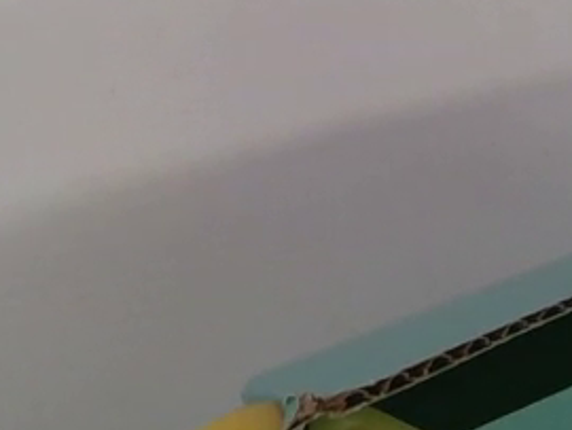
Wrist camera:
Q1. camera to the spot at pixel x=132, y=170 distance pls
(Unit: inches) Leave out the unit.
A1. 9.7

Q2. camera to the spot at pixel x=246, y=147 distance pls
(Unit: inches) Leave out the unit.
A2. 10.0

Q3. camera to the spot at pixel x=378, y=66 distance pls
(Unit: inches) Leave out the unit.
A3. 10.8

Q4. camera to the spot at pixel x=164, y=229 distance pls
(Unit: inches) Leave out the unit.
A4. 9.4

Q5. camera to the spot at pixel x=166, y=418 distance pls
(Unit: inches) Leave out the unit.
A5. 8.5

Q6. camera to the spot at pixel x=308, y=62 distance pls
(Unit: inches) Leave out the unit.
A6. 10.7

